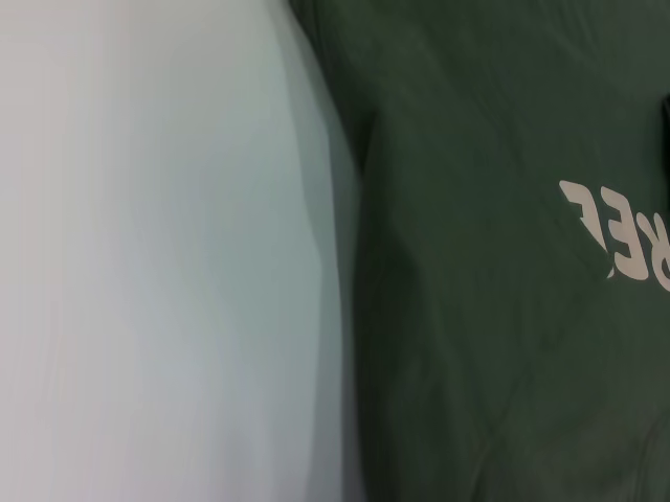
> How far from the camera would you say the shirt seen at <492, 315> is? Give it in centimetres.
26.8 centimetres
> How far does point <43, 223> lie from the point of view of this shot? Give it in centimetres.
16.8 centimetres
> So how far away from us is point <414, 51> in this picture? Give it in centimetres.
29.1 centimetres
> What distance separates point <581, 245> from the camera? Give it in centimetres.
33.1 centimetres
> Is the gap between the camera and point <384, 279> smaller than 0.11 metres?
no
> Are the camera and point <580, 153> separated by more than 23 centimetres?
yes
